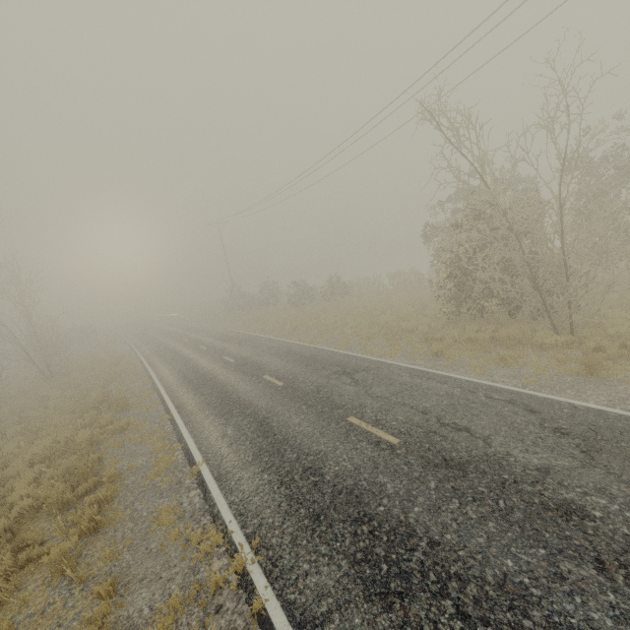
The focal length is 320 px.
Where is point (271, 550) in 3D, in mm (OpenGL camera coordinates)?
(-722, -3888, -5195)

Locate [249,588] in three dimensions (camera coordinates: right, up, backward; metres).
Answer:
(-0.99, -4.12, -4.75)

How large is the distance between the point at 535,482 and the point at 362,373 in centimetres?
650

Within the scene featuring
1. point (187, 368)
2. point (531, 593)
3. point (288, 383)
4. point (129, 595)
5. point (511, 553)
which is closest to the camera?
point (531, 593)

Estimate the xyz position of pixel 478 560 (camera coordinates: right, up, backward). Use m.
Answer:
(2.18, -3.27, -4.20)

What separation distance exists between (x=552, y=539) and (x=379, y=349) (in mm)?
9993

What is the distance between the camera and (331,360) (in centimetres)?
1352

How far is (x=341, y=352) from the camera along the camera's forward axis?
1442cm

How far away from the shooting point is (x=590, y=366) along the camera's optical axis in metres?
8.21

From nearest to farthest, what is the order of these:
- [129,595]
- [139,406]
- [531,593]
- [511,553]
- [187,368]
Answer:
[531,593] → [511,553] → [129,595] → [139,406] → [187,368]

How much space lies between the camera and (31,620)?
5211 millimetres

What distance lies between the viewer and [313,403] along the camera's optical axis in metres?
9.84

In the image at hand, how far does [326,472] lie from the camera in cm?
663

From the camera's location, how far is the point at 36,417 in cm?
1595

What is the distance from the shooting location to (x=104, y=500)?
25.4ft

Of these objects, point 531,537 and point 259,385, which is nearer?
point 531,537

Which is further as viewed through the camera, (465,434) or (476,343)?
(476,343)

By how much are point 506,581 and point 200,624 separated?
4.21 metres

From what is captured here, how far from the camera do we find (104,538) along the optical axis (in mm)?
6621

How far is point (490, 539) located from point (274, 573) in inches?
126

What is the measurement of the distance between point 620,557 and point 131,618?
6.82 meters

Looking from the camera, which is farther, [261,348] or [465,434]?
[261,348]

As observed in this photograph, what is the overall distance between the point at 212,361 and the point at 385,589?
50.5ft
